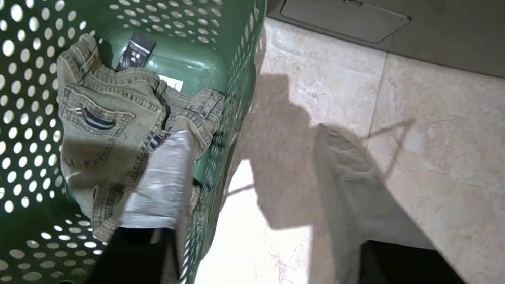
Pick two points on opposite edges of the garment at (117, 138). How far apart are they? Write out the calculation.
Actual span ≈ 25.3 cm
Edge pixels: (84, 213), (148, 70)
Span in pixels = sqrt((148 - 84)^2 + (213 - 70)^2) = 157 px
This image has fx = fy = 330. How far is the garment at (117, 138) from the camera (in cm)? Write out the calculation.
Depth = focal length * actual span / span in pixels = 330 * 25.3 / 157 = 53.2 cm
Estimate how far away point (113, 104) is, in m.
0.489
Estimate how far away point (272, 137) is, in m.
0.584
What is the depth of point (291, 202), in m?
0.585
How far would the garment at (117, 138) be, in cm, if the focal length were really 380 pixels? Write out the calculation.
Depth = focal length * actual span / span in pixels = 380 * 25.3 / 157 = 61.2 cm
